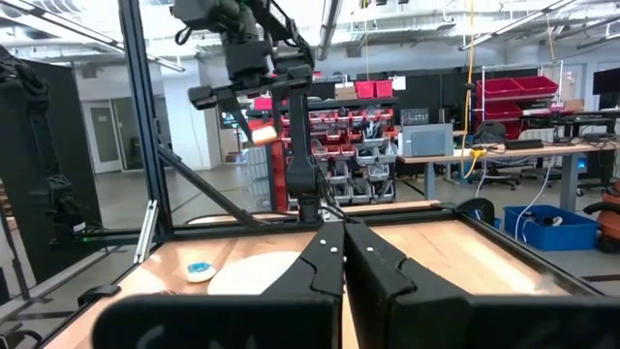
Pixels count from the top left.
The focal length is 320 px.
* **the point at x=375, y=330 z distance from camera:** 70 millimetres
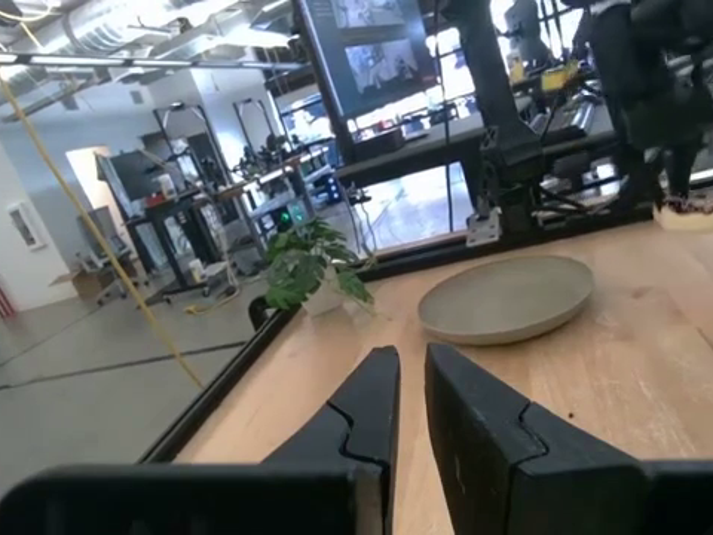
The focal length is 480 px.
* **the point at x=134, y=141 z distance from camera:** 4942 millimetres
